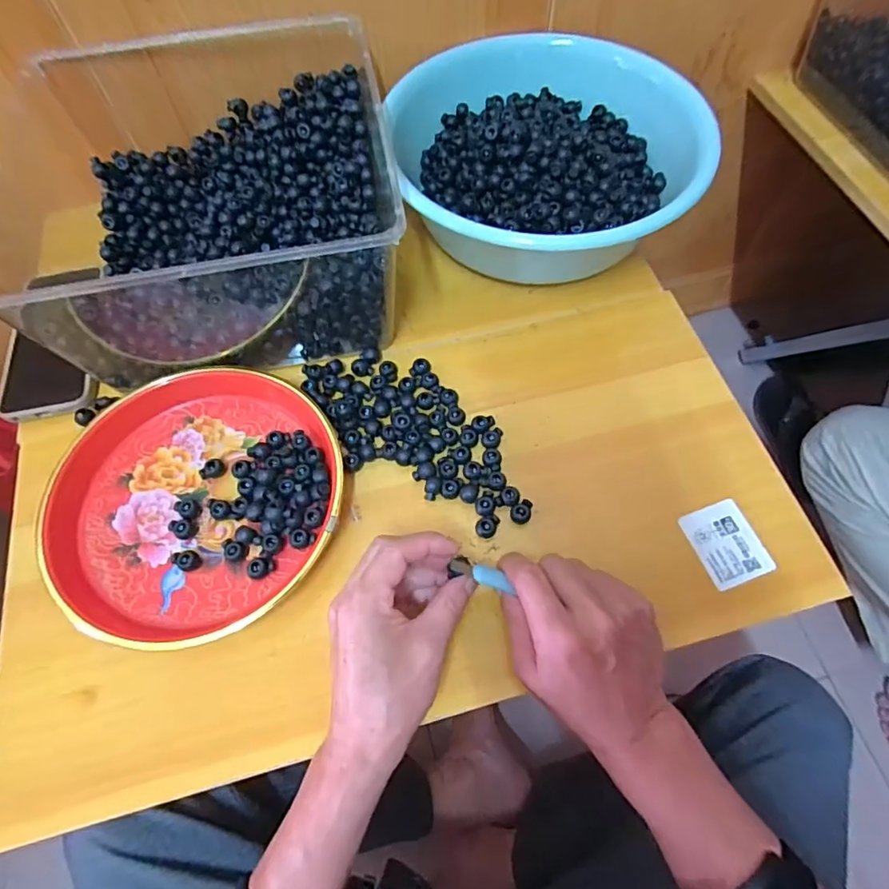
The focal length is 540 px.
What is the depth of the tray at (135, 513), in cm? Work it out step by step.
Edges: (39, 513), (340, 511)
True span ~ 23.7 cm
Span in the image = sqrt((340 - 39)**2 + (513 - 511)**2) = 301 px
Distance from the camera = focal length * true span / span in the image = 540 * 23.7 / 301 = 42.5 cm
